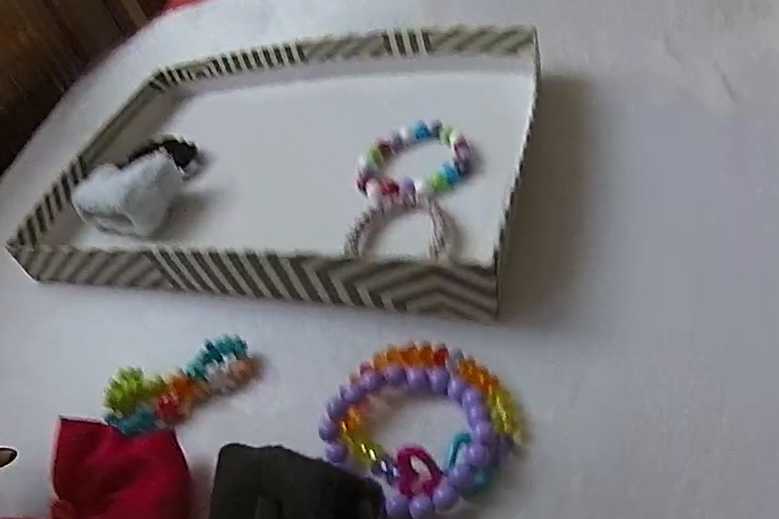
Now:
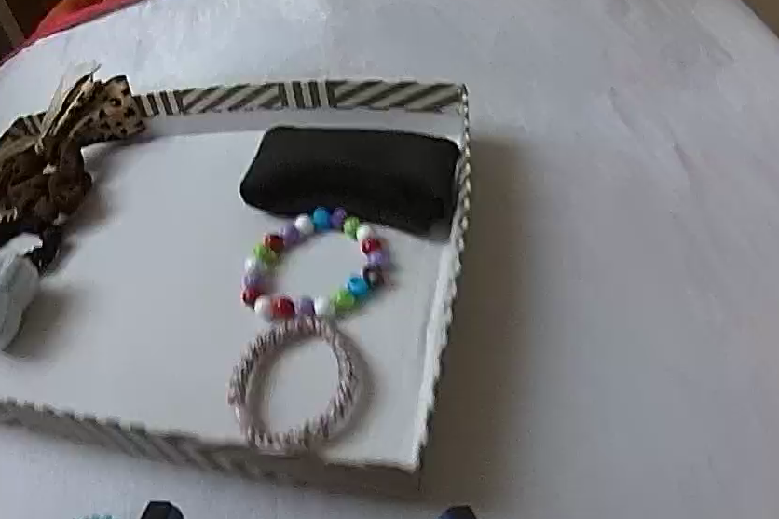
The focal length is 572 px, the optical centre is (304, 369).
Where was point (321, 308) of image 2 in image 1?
[421, 188]
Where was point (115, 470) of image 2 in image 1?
[245, 309]
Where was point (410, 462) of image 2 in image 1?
[486, 260]
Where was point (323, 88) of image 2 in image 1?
[420, 37]
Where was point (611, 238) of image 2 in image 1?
[661, 142]
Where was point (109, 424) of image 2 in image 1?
[245, 255]
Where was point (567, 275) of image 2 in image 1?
[623, 167]
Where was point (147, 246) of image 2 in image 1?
[276, 157]
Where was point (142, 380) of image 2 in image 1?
[271, 246]
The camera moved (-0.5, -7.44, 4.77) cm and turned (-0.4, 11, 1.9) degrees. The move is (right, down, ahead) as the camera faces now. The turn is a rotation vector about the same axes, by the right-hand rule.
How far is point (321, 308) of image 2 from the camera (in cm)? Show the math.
Same point in image 1: (421, 188)
Lens distortion: too large to triangulate
Depth by eye ≈ 25.0 cm
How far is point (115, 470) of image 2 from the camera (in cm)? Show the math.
Same point in image 1: (245, 309)
Lens distortion: too large to triangulate
Depth by eye ≈ 23.4 cm
